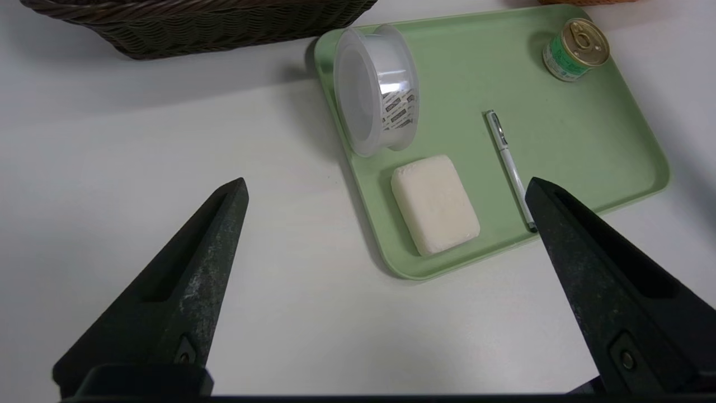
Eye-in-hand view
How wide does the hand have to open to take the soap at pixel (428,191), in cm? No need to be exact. 6
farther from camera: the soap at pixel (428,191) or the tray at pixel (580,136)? tray
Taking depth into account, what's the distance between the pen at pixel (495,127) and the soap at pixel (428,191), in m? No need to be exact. 0.13
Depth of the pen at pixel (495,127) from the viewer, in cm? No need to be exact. 39
